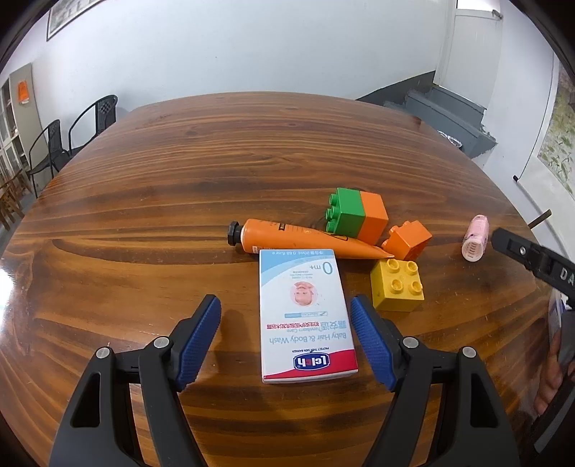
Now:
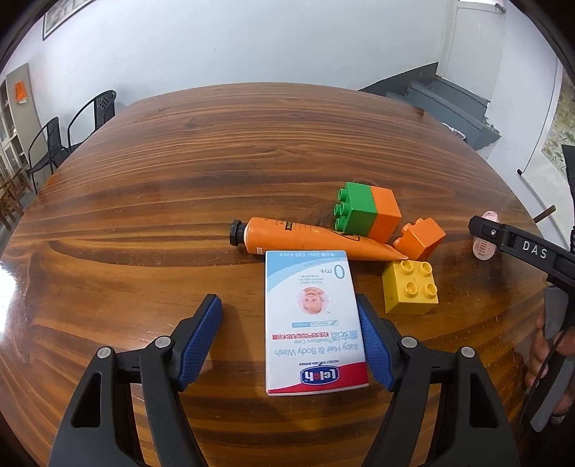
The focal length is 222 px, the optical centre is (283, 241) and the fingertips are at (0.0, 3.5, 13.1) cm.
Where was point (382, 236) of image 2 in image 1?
[371, 238]
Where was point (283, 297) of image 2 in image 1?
[276, 291]
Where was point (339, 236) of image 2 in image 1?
[328, 236]
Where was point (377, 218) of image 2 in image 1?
[365, 221]
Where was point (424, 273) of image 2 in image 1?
[410, 271]
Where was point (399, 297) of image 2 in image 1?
[385, 293]
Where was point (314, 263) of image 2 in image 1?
[304, 260]
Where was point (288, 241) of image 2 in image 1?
[280, 240]
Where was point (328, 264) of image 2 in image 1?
[317, 261]
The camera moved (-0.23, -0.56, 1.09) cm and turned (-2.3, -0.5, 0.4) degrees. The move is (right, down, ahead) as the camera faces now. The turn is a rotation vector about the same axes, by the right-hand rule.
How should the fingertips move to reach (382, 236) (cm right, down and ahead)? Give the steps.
Same point in image 1: (371, 238)
Lens distortion: small
Corrected for the turn = (371, 238) rotated by (2.3, 0.5, -0.4) degrees = (373, 228)
Disparity in x = 373 − 382 = -9 px, too small to triangulate
Estimated depth ≈ 14.9 cm
Right of the camera ≈ 7.1 cm
Down from the camera ≈ -0.3 cm
Offset = (right, down, depth) − fingertips = (7.1, -0.3, 14.9) − (0.0, 3.5, 13.1) = (7.1, -3.8, 1.8) cm
Would the fingertips close on that exact spot? no
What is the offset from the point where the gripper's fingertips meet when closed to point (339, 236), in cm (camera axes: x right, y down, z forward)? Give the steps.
Same point in image 1: (328, 236)
Lens distortion: small
Corrected for the turn = (328, 236) rotated by (2.3, 0.5, -0.4) degrees = (330, 227)
Disparity in x = 330 − 339 = -9 px, too small to triangulate
Estimated depth ≈ 13.1 cm
Right of the camera = (x − centre x) × depth ÷ focal length = (339 − 283) × 13.1 ÷ 222 = 3.3 cm
Down from the camera = (y − centre y) × depth ÷ focal length = (236 − 241) × 13.1 ÷ 222 = -0.3 cm
Offset = (right, down, depth) − fingertips = (3.3, -0.3, 13.1) − (0.0, 3.5, 13.1) = (3.3, -3.8, 0.0) cm
Would the fingertips close on that exact spot? no
